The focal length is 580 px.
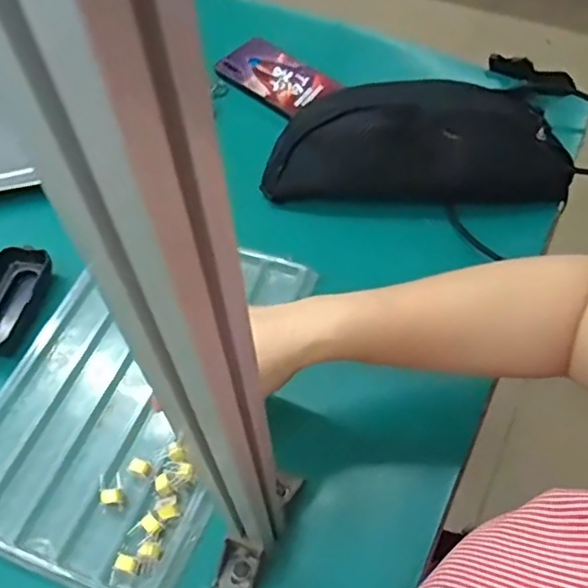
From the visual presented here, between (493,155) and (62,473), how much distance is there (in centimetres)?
47.2

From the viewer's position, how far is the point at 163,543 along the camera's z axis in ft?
1.31

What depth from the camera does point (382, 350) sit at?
375 millimetres

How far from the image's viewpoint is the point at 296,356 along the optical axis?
0.36m

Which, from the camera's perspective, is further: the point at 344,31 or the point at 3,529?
the point at 344,31

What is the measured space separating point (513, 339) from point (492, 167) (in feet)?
0.84

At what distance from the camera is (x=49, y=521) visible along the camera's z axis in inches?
16.36

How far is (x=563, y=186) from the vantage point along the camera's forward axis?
573 mm

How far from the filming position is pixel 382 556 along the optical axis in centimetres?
40.8

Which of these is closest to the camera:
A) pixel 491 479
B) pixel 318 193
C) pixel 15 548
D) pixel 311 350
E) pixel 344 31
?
pixel 311 350

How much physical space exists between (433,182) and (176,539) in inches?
15.20

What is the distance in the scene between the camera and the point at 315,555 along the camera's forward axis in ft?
1.33

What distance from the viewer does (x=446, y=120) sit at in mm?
546

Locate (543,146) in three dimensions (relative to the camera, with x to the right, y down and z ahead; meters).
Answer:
(0.228, -0.129, 0.556)

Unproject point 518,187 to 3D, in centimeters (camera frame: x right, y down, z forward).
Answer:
(21.4, -9.6, 57.6)

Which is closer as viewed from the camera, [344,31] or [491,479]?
[344,31]

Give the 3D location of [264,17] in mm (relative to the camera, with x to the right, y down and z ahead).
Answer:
(-38, -359, 837)

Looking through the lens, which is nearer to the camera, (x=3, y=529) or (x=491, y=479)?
(x=3, y=529)

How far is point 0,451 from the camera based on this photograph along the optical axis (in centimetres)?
46.1

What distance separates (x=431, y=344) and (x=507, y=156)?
0.27 metres

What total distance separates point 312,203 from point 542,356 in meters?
0.28

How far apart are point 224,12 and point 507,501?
961 mm

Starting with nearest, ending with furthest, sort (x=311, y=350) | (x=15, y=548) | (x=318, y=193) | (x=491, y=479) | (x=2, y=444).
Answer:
(x=311, y=350), (x=15, y=548), (x=2, y=444), (x=318, y=193), (x=491, y=479)
